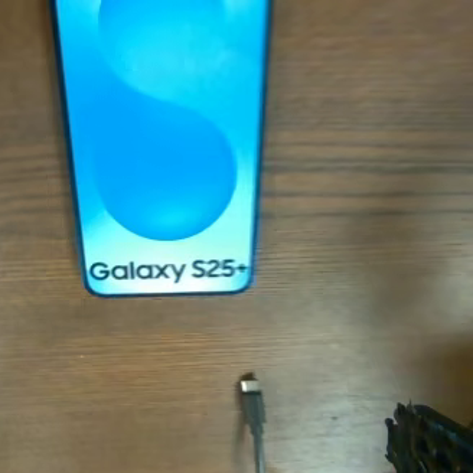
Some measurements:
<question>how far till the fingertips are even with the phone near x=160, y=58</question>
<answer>Estimated 110 millimetres.</answer>
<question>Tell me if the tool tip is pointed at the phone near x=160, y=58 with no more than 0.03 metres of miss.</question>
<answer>No</answer>
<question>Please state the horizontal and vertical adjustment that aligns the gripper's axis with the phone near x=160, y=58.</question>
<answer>Go 8 millimetres left and 64 millimetres up.</answer>
